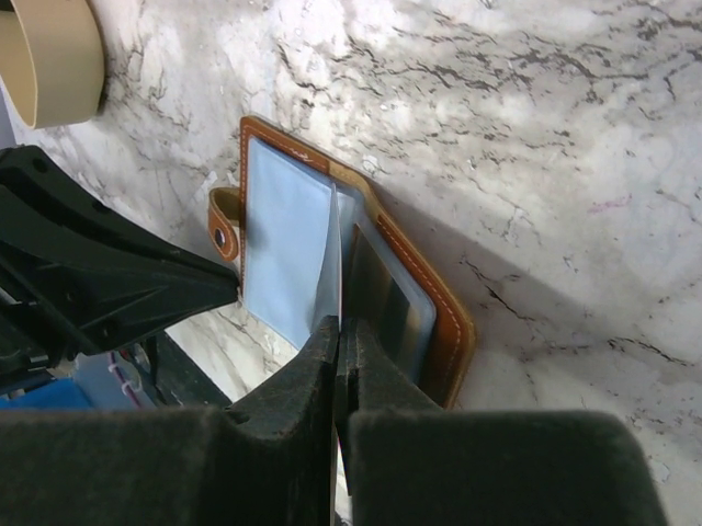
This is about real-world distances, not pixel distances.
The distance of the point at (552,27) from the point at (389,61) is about 5.3 centimeters.
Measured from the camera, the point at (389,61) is 15.2 centimeters away.
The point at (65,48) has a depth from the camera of 28.8 centimeters.
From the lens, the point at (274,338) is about 26.7 centimeters away.
